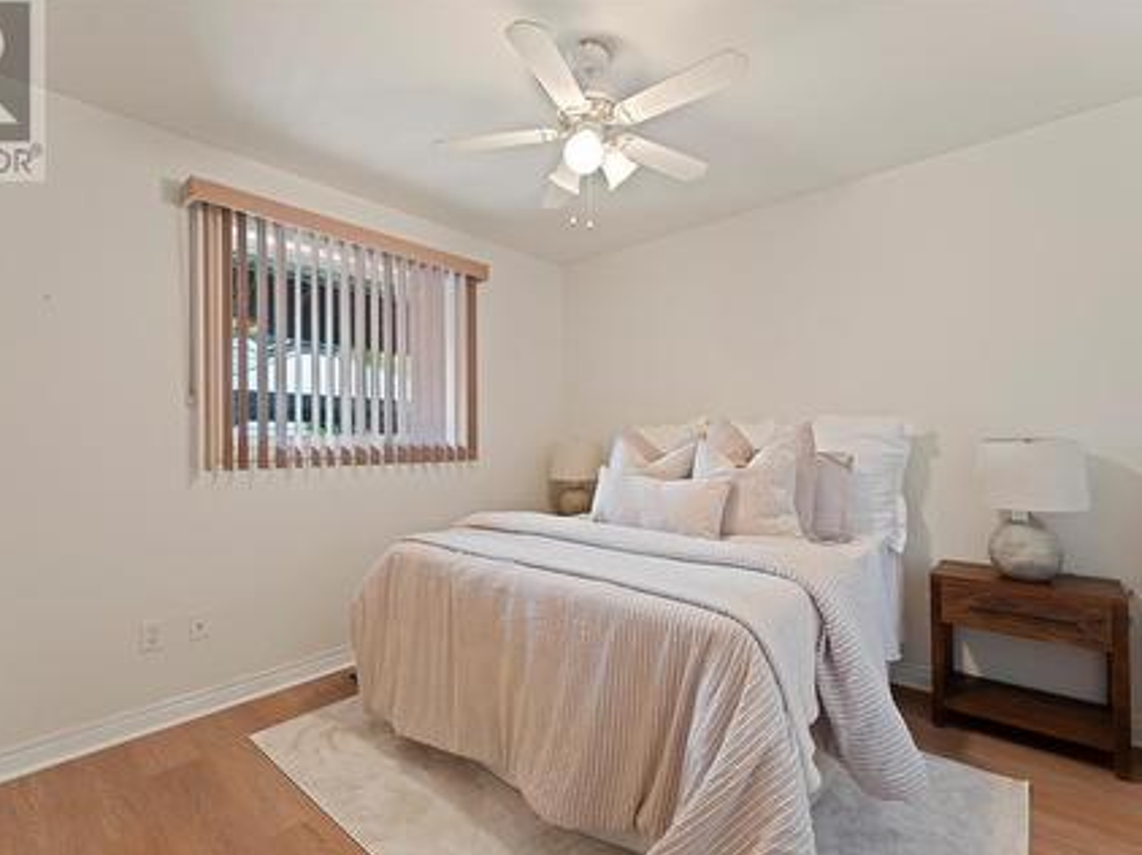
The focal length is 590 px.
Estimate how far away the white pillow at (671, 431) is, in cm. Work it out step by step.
Edge pixels: (636, 431), (708, 419)
Physical size ~ 38.7 cm
Size in the image = sqrt((708 - 636)**2 + (431 - 419)**2) = 73 px
Depth = focal length * physical size / size in the image = 590 * 38.7 / 73 = 312.8 cm
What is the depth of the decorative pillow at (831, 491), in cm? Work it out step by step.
Edge pixels: (837, 452), (833, 542)
Physical size ~ 37.4 cm
Size in the image = sqrt((837 - 833)**2 + (542 - 452)**2) = 90 px
Depth = focal length * physical size / size in the image = 590 * 37.4 / 90 = 245.2 cm
